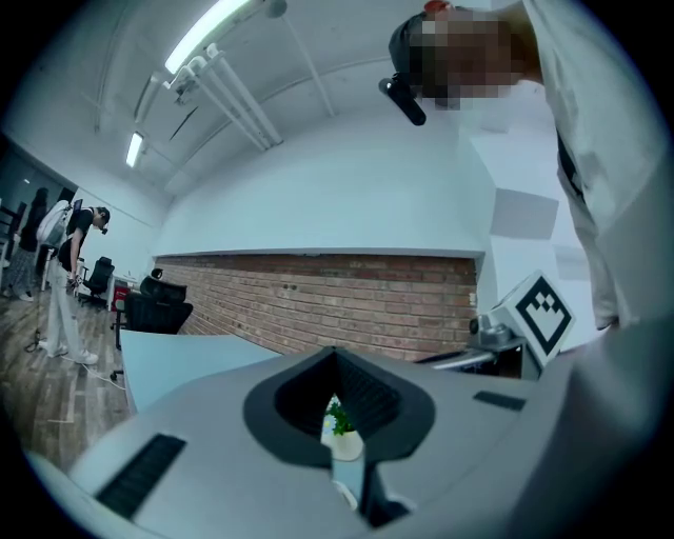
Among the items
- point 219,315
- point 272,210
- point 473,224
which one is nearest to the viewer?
point 473,224

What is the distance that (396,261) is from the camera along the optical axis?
0.84 m

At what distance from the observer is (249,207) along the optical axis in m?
1.22

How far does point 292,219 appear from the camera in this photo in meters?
1.00

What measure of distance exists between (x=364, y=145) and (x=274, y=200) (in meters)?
0.80

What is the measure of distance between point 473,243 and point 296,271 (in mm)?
1017

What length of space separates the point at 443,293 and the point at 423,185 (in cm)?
59.3

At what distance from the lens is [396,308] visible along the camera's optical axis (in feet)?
2.54

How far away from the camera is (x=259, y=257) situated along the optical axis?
3.958ft

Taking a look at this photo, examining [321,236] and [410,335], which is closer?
[410,335]

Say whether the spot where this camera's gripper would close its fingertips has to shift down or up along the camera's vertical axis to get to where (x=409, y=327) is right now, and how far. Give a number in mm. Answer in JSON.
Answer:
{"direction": "down", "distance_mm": 241}

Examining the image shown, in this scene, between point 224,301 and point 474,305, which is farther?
point 224,301

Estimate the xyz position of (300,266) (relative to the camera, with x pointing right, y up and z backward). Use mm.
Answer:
(-233, 15, -1043)

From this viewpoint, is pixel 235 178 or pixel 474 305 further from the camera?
pixel 235 178

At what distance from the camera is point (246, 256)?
1265 mm

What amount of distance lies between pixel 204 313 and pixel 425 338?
186.0cm

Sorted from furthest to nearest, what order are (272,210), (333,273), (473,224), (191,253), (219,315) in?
(191,253), (219,315), (272,210), (333,273), (473,224)

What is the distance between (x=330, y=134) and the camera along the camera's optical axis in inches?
46.55

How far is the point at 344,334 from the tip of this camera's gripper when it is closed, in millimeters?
778

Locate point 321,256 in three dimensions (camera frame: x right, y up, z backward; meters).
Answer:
(-0.089, 0.083, -1.011)

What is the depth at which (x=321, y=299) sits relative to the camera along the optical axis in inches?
36.54

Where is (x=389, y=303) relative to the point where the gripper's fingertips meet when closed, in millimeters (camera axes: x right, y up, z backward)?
(271, -127, -685)

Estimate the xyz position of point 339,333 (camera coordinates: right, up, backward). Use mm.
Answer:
(22, -352, -836)

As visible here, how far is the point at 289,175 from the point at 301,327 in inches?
46.00

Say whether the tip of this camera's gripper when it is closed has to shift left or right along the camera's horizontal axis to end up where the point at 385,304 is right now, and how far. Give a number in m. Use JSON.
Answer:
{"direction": "right", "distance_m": 0.255}

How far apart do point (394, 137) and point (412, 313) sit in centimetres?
121.4

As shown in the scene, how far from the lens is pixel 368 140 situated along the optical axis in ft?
3.29
